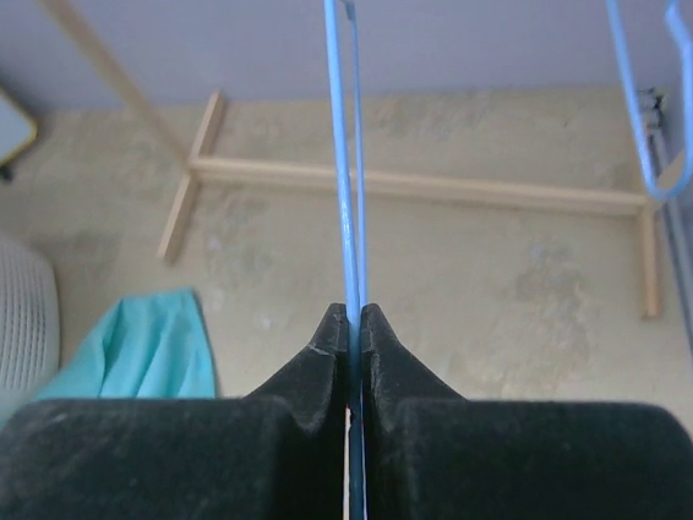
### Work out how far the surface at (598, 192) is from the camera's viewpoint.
Roughly 56.1 cm.

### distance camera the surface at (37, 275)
Roughly 61.3 cm.

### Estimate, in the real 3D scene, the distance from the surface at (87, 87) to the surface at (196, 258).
Roughly 34.5 cm.

